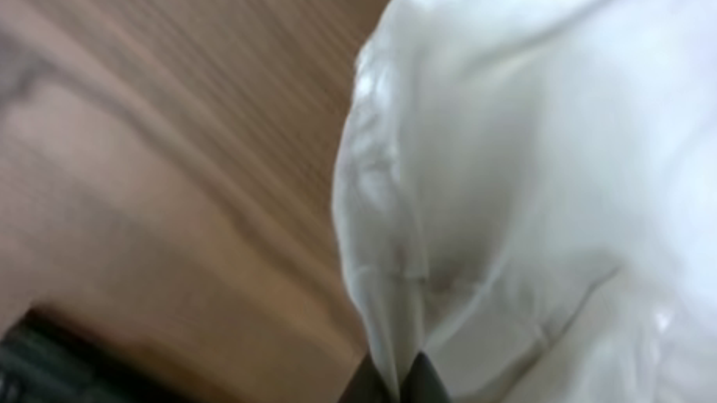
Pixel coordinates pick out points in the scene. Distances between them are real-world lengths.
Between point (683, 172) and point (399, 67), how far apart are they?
0.169 m

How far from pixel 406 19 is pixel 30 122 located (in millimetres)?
195

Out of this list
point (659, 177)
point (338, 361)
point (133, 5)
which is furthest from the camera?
point (338, 361)

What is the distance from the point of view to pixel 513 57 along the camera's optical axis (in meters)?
0.252

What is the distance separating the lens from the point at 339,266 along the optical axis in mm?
296

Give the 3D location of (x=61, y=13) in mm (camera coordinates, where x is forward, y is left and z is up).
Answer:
(247, 138, 88)

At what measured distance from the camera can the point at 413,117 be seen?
0.260 metres

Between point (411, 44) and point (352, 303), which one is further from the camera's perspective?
point (352, 303)

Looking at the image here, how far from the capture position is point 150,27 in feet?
0.817

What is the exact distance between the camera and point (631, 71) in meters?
0.252

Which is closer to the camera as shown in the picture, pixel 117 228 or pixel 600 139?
pixel 600 139

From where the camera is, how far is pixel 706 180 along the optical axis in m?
0.268

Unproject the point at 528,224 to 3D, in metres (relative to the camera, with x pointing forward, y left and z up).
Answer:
(0.279, -0.096, -0.013)

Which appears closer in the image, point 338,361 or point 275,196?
point 275,196

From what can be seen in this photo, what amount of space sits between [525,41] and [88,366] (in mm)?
301

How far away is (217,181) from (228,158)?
0.58 inches

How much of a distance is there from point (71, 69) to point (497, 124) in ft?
0.702

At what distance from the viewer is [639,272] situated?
285mm

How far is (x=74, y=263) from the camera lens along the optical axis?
0.294m

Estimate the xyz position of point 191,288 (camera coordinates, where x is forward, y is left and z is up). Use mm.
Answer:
(300, 95, -50)

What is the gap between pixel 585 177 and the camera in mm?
271

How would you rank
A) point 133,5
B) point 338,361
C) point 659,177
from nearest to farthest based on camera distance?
point 133,5, point 659,177, point 338,361

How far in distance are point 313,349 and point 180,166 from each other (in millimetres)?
135
